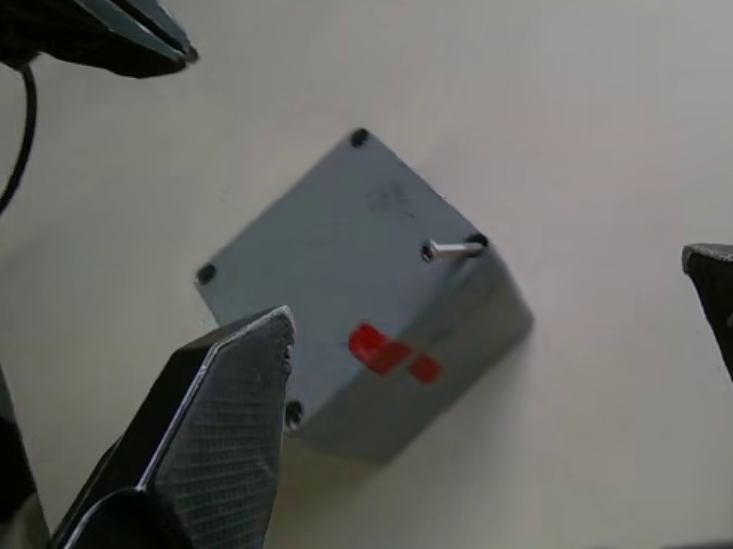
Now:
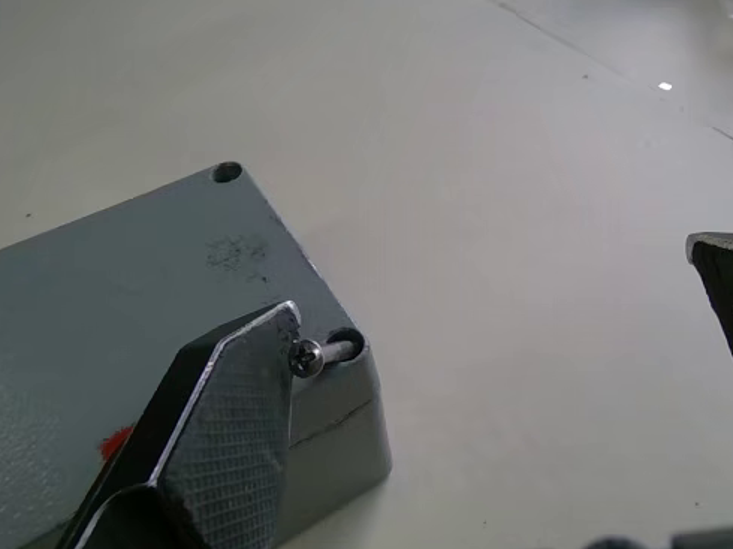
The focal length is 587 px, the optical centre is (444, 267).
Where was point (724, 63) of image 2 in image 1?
out of view
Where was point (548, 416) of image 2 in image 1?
[645, 299]
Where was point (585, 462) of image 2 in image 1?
[678, 328]
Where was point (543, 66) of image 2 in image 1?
out of view
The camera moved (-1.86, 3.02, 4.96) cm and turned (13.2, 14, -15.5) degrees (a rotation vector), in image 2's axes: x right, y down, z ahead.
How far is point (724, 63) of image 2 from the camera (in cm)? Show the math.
In image 1: out of view, so can't triangulate
Depth by eye ≈ 27.1 cm
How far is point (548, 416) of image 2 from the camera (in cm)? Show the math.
In image 1: (645, 299)
Lens distortion: small
Without the rotation = (645, 299) rotated by (-13.2, -14, 15.5) degrees = (467, 467)
Parallax in x = 467 - 548 = -81 px
Pixels from centre = 467 - 444 = 23 px
Depth = (focal length × move right - pixels from centre × move ahead) / parallax = (587 × (-1.86) - 23 × 4.96) / (-81) = (-1091.82 - 114.08) / (-81) = -1205.9 / (-81) = 14.9 cm
